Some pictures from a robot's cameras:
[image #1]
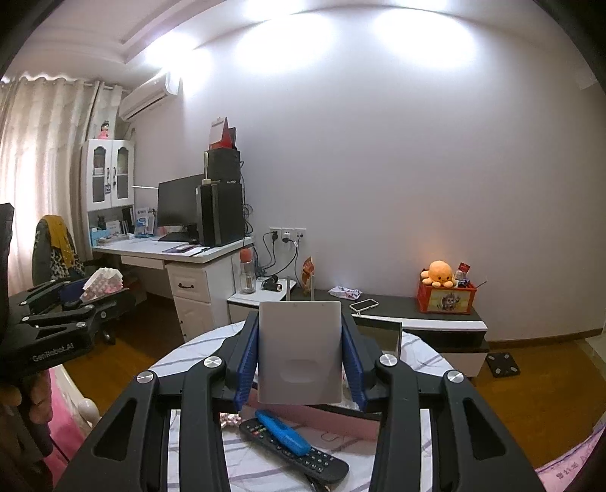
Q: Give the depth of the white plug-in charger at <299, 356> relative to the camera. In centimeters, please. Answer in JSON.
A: {"estimate_cm": 9.7}
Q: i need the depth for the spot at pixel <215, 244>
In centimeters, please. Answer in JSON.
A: {"estimate_cm": 129.9}
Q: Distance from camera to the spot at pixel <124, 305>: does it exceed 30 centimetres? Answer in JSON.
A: {"estimate": false}
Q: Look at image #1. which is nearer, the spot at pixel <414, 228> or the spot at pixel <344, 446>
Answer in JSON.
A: {"estimate": "spot at pixel <344, 446>"}
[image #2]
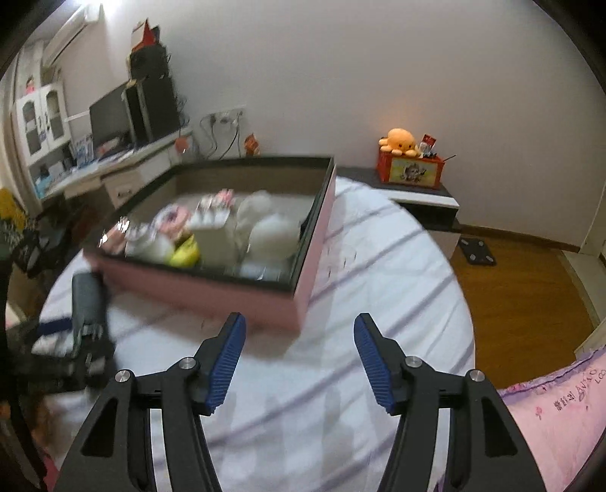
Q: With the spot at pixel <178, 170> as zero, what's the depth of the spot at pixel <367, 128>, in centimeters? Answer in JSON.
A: {"estimate_cm": 72.3}
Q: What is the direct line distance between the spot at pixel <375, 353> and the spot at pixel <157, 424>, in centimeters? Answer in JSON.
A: {"estimate_cm": 15.5}
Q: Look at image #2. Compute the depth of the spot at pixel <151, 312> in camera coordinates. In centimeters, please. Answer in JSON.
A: {"estimate_cm": 19.1}
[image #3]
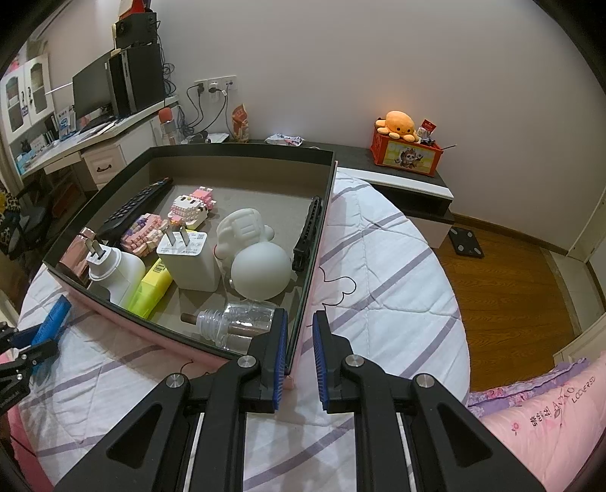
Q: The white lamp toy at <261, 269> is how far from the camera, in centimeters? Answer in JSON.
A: {"estimate_cm": 15.8}
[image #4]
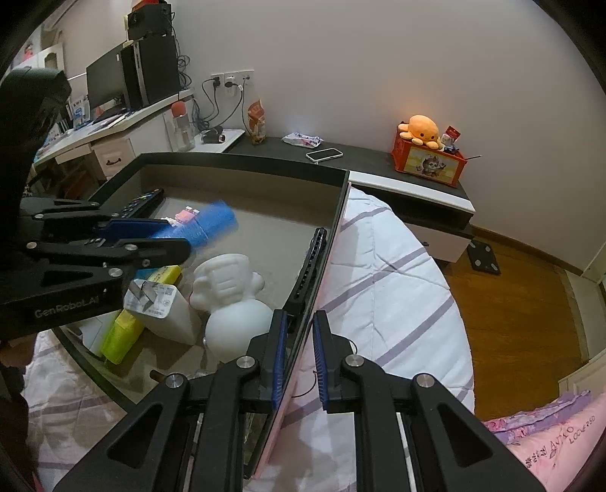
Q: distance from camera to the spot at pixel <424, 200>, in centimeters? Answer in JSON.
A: {"estimate_cm": 83.3}
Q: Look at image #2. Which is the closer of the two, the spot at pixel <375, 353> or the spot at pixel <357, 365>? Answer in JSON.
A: {"estimate": "spot at pixel <375, 353>"}
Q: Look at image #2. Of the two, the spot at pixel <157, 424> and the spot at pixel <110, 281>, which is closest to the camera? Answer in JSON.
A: {"estimate": "spot at pixel <157, 424>"}
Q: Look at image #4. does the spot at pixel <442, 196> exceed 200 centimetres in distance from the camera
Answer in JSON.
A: {"estimate": false}
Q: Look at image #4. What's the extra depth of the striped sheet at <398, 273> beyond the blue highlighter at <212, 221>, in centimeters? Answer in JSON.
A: {"estimate_cm": 3.3}
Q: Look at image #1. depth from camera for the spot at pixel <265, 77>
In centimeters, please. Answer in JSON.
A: {"estimate_cm": 125.5}
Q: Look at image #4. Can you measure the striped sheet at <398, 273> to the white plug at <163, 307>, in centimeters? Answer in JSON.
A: {"estimate_cm": 18.6}
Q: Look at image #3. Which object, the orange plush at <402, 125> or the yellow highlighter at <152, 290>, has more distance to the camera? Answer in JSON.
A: {"estimate": "orange plush"}
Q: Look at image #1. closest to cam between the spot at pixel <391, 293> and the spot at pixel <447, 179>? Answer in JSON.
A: {"estimate": "spot at pixel <447, 179>"}
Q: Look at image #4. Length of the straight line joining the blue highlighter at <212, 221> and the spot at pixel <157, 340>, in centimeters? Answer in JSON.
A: {"estimate_cm": 10.3}
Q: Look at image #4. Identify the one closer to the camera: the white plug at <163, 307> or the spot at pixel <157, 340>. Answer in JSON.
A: {"estimate": "white plug at <163, 307>"}
